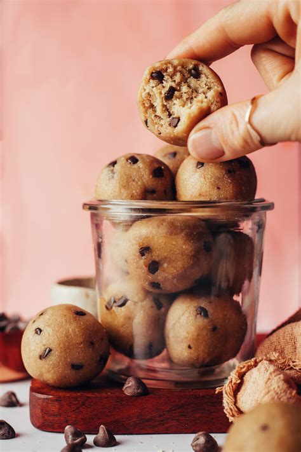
<question>For my lab report, what is the width of the cookie dough ball near (178,98)?
A. 268 millimeters
B. 75 millimeters
C. 39 millimeters
D. 141 millimeters</question>
<answer>C</answer>
<question>Would a 160 millimeters slot accommodate the glass jar widthwise?
A. Yes
B. No</question>
<answer>A</answer>
<question>What's the distance to the jar rim from the camera position?
A. 176 millimeters
B. 379 millimeters</question>
<answer>B</answer>
<question>distance from camera to the red wooden board?
A. 381 millimeters
B. 220 millimeters</question>
<answer>A</answer>
